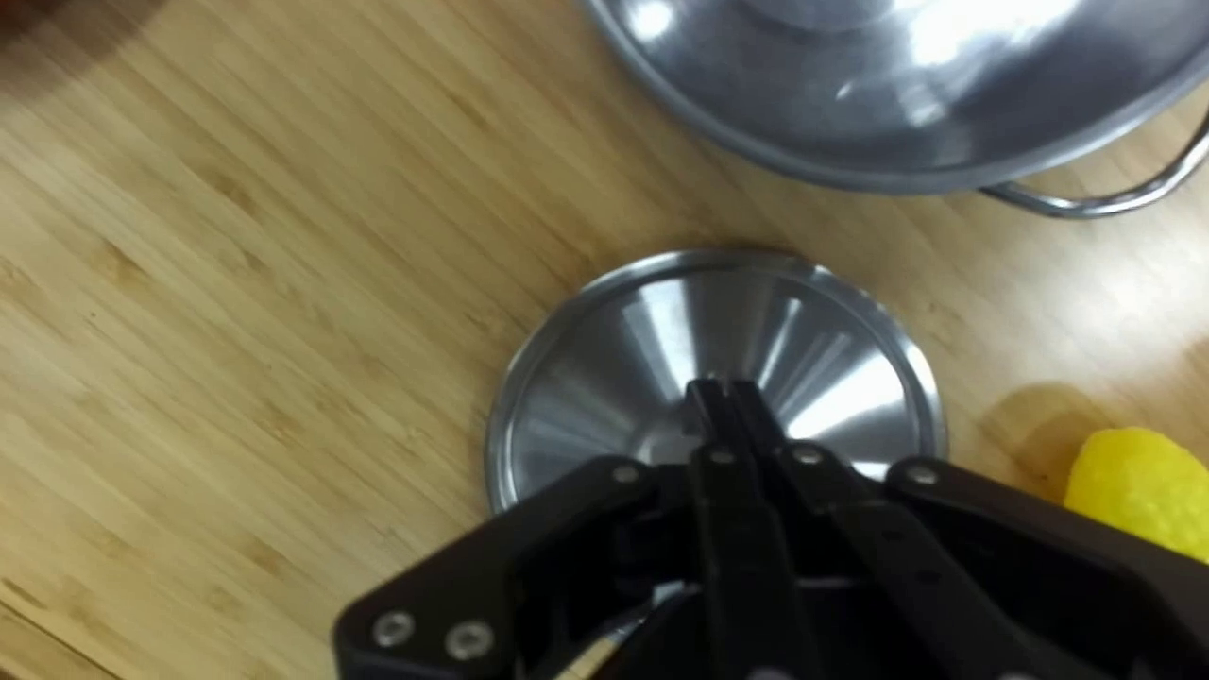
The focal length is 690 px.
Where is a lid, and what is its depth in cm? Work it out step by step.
Pixel: (577, 379)
Edge pixels: (499, 389), (920, 351)
Size in pixels = √((920 - 499)² + (389 - 351)²) = 423 px
Physical size ≈ 10.6 cm
Distance from the camera = focal length × physical size / size in pixels = 690 × 10.6 / 423 = 17.3 cm
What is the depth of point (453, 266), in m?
0.175
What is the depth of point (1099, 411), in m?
0.178
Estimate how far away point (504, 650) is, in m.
0.086
